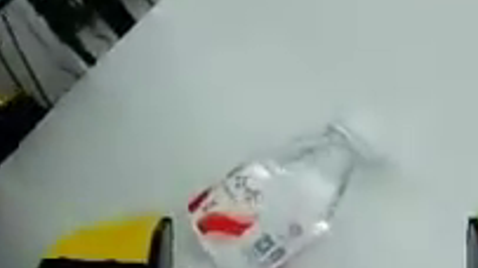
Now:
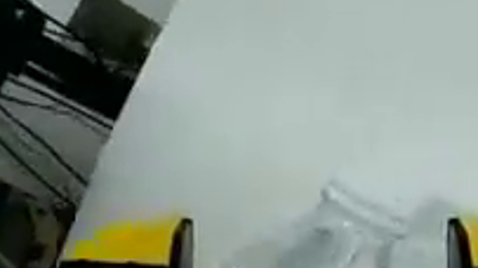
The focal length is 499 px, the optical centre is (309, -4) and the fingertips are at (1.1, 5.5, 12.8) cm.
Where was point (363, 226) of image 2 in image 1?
[350, 151]
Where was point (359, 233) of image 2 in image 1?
[349, 149]
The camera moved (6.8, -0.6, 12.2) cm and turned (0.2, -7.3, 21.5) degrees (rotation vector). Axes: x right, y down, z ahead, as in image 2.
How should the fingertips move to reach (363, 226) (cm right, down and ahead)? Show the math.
In image 1: (350, 151)
Lens distortion: too large to triangulate
Depth by eye: about 13.9 cm
Right of the camera: about 1.6 cm
Down from the camera: about 7.0 cm
From the fingertips = (right, down, depth) - fingertips = (1.6, 7.0, 13.9) - (1.1, 5.5, 12.8) = (0.5, 1.5, 1.1) cm
Between the fingers? maybe
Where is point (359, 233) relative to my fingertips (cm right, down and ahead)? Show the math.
In image 1: (349, 149)
Lens distortion: too large to triangulate
Depth by eye: about 13.9 cm
Right of the camera: about 1.5 cm
Down from the camera: about 7.3 cm
From the fingertips = (right, down, depth) - fingertips = (1.5, 7.3, 13.9) - (1.1, 5.5, 12.8) = (0.4, 1.8, 1.1) cm
Between the fingers? maybe
